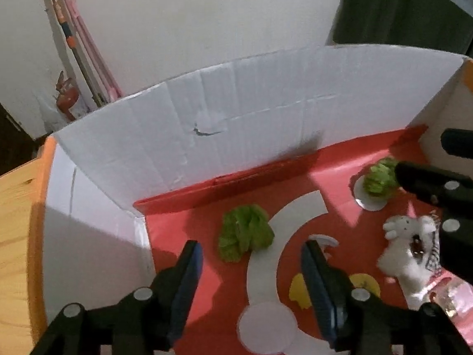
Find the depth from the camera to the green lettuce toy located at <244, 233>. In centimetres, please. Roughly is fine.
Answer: The green lettuce toy located at <244, 233> sits about 17 cm away.
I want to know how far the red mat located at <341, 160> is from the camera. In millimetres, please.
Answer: Roughly 198 mm.
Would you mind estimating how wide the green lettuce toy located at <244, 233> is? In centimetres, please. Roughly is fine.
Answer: Something like 4 cm.
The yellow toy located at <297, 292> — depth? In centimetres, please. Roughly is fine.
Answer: About 15 cm from the camera.
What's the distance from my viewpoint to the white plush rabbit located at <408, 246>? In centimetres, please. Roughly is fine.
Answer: Depth: 16 cm.
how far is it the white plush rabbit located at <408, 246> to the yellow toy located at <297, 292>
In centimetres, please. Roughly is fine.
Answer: Just about 9 cm.
